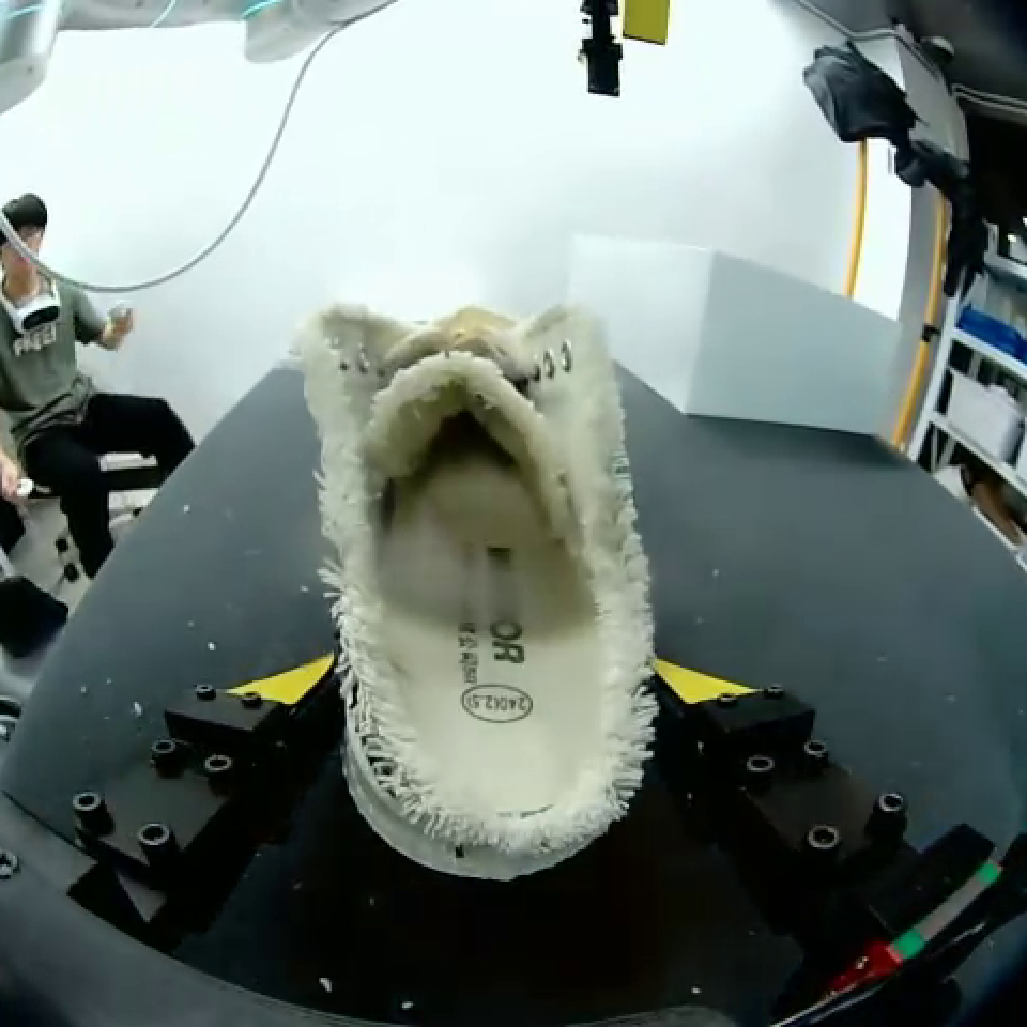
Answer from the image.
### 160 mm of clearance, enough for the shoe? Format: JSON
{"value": true}

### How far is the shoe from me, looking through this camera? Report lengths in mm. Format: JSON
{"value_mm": 136}

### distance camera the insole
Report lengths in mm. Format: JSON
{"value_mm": 122}

